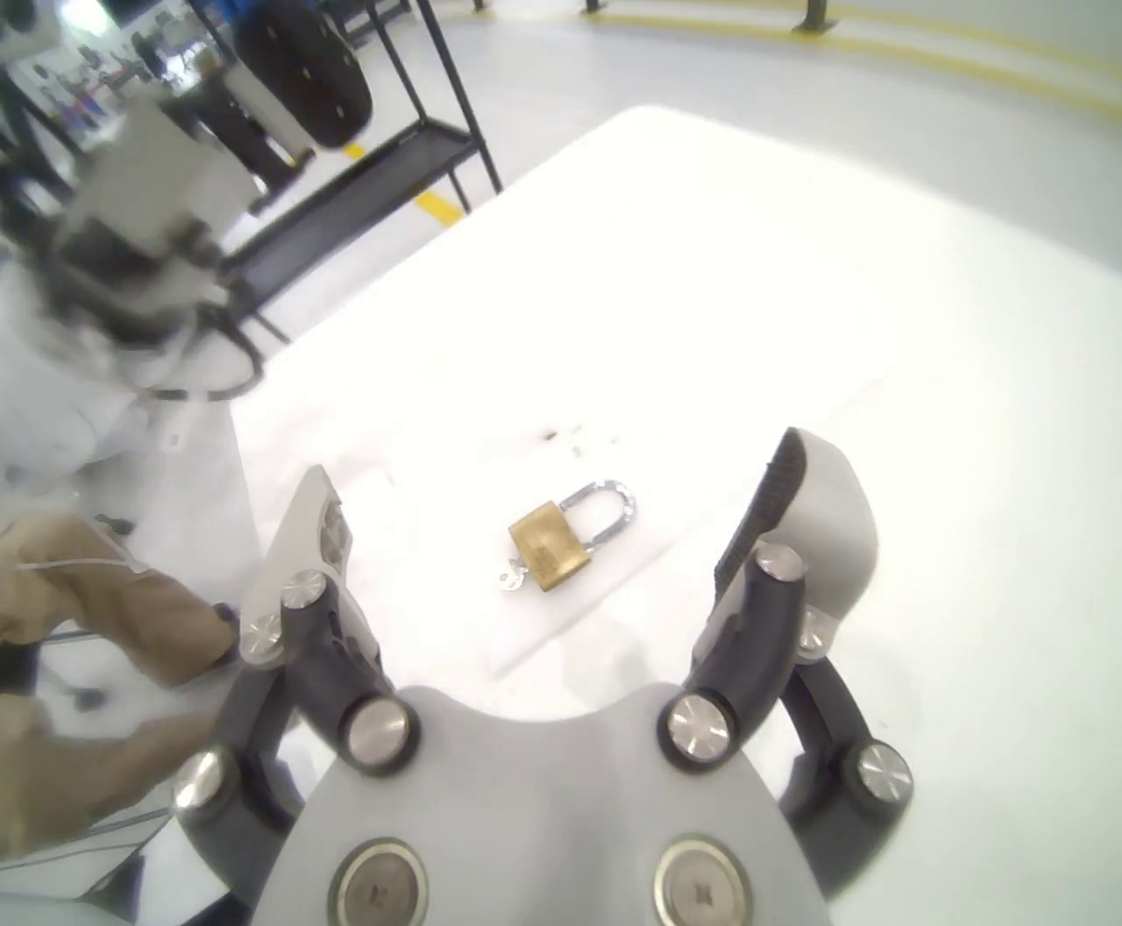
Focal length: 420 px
At its longest, the lock measures roughly 0.098 m.
The breadth of the lock is about 0.045 m.
